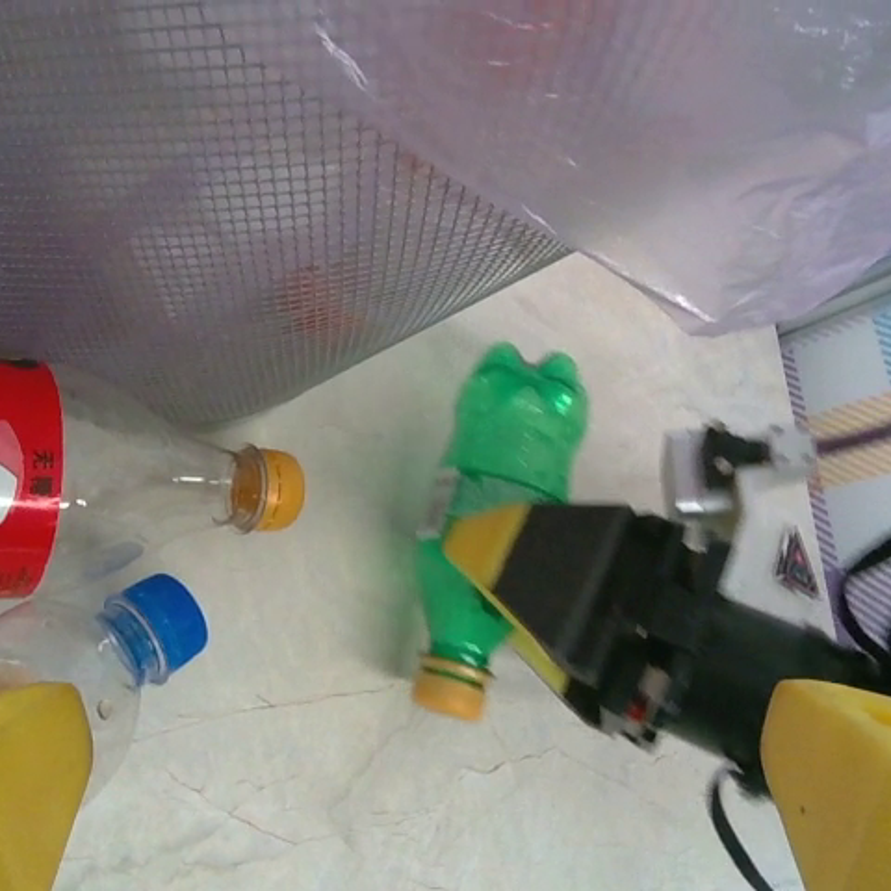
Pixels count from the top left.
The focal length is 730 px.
In the photo, is the blue-capped bottle at (x=123, y=648) right or left of the green bottle at (x=518, y=409)? Answer: left
To end up at the green bottle at (x=518, y=409), does the blue-capped bottle at (x=123, y=648) have to move farther from the camera or closer to it? Answer: farther
Starting at the green bottle at (x=518, y=409) in the picture, would you move down or up to reach the blue-capped bottle at (x=123, y=648)? Answer: down
